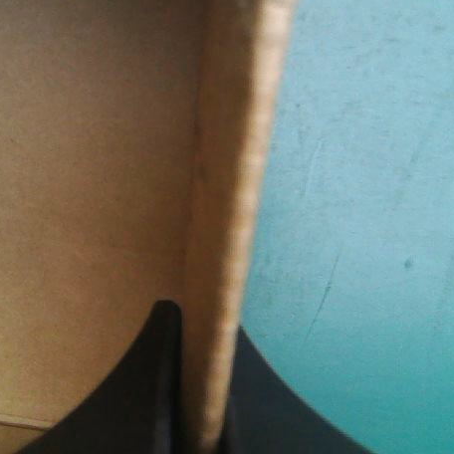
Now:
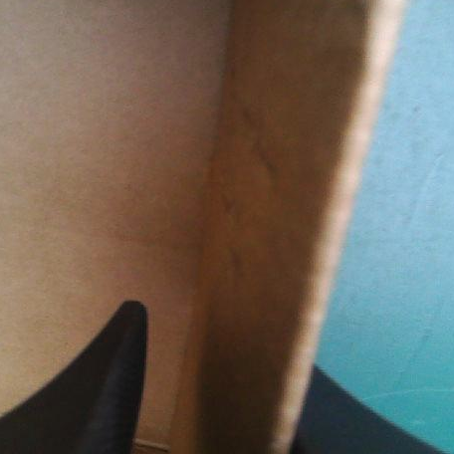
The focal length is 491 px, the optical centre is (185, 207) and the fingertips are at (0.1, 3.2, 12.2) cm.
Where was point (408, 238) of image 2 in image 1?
[304, 207]
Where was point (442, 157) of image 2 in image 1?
[322, 141]
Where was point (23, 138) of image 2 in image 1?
[17, 155]
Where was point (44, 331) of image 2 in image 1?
[43, 337]
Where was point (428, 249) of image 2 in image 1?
[320, 214]
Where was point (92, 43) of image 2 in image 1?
[78, 60]
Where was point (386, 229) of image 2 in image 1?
[287, 201]
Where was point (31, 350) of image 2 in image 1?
[32, 356]
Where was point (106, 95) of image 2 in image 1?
[92, 110]
